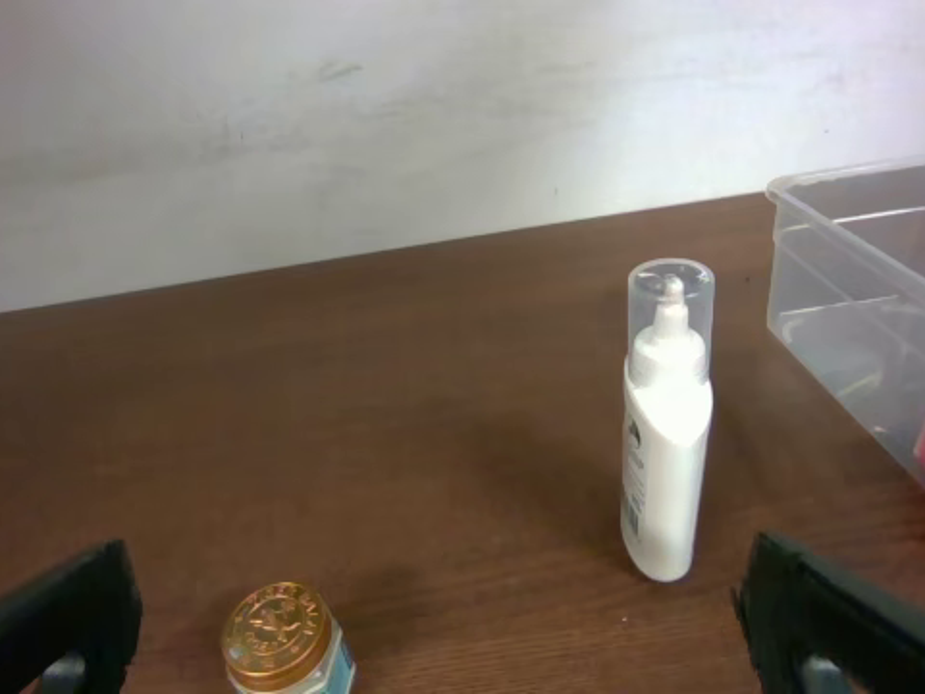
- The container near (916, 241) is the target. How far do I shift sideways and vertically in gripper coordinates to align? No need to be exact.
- right by 31 centimeters / down by 4 centimeters
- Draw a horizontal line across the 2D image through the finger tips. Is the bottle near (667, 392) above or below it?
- above
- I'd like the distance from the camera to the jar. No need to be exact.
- roughly 22 centimeters
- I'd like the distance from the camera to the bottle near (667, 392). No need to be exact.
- roughly 22 centimeters
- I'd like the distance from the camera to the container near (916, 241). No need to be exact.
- roughly 40 centimeters
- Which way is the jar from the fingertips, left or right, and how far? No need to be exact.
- left by 6 centimeters
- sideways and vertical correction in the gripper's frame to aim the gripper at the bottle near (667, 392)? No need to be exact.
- right by 8 centimeters / down by 4 centimeters
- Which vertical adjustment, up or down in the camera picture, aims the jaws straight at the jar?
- down
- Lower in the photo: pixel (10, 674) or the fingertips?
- pixel (10, 674)
